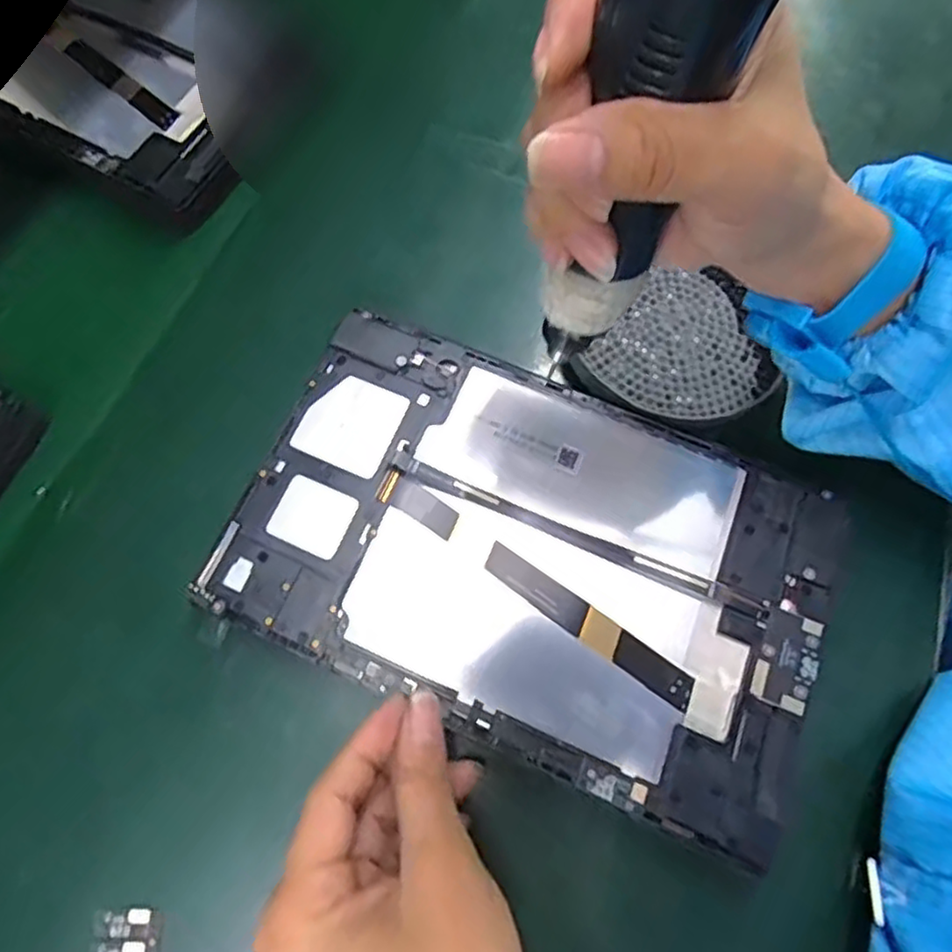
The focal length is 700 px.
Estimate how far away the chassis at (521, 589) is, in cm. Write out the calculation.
Edges: (258, 469), (812, 694)
Actual size ≈ 25.4 cm
Apparent size = √((812 - 258)² + (694 - 469)²) = 598 px
Depth = focal length × actual size / apparent size = 700 × 25.4 / 598 = 29.7 cm
